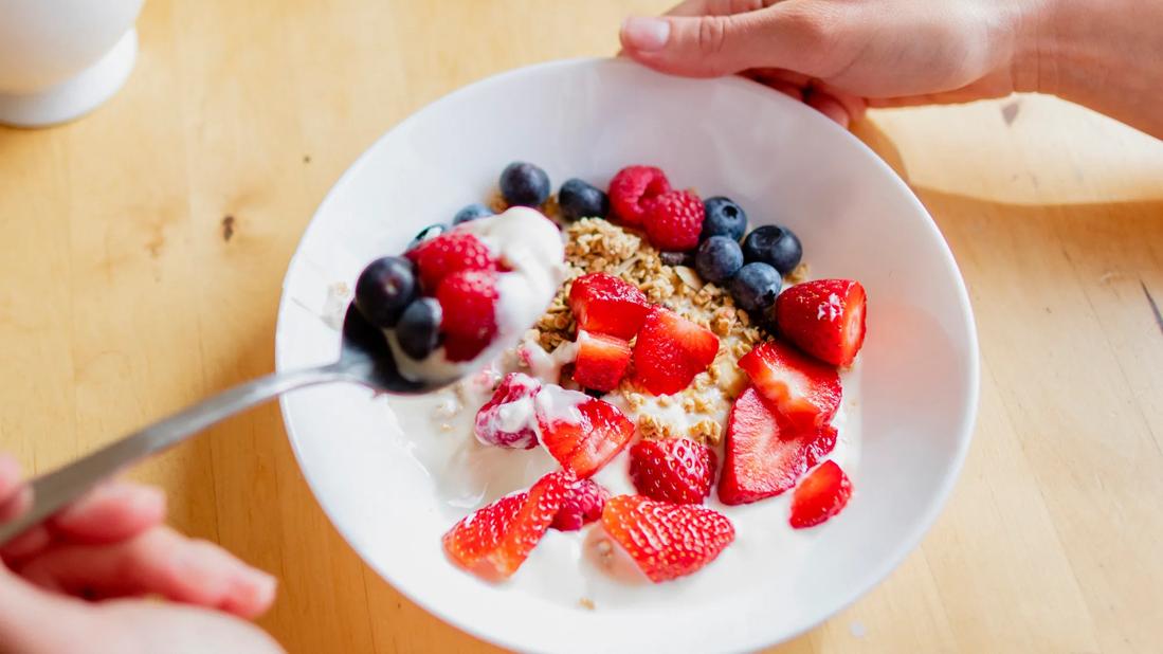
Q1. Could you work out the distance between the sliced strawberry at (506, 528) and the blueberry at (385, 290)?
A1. 6.6 centimetres

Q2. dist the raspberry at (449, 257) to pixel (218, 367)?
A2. 9.9 centimetres

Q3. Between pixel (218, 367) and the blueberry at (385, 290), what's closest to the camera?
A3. the blueberry at (385, 290)

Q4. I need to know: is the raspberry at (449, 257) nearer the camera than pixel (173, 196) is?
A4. yes

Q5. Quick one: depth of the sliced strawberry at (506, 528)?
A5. 33.5 centimetres

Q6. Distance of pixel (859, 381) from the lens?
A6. 37.7 centimetres

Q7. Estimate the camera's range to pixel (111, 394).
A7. 37.9 centimetres

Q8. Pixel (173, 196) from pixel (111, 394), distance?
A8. 6.7 centimetres

